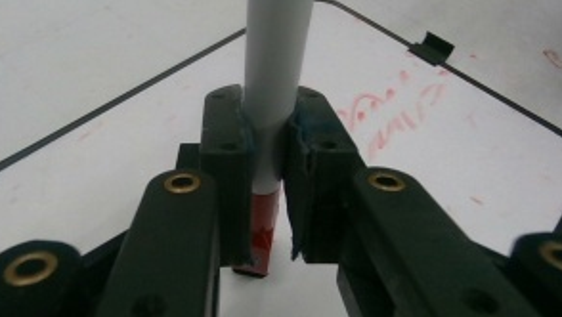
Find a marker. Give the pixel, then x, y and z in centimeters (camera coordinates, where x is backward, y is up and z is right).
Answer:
(280, 63), at (-8.3, 1.9, 0.0)

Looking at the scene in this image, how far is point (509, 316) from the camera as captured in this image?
52 mm

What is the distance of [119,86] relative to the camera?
0.580 feet

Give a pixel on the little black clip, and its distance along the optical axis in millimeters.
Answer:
[431,46], 221 millimeters

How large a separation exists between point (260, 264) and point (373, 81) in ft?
0.365

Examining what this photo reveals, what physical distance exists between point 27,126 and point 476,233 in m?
0.176

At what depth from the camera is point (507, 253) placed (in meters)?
0.154

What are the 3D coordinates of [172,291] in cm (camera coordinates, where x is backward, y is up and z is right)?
(-5.2, -1.7, -1.4)

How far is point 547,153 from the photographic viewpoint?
0.189m

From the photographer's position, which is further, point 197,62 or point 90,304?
point 197,62

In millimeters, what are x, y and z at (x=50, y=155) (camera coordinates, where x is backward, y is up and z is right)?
(-147, 1, -87)

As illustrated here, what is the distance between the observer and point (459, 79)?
210mm

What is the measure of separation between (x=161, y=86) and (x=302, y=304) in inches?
4.24

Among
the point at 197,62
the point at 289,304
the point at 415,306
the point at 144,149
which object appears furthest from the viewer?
the point at 197,62

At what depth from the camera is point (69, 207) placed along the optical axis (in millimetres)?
136

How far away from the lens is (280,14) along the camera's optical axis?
7.5 cm

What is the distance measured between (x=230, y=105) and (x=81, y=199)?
0.076 meters

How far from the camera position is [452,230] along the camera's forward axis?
67mm

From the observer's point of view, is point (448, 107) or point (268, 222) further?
point (448, 107)
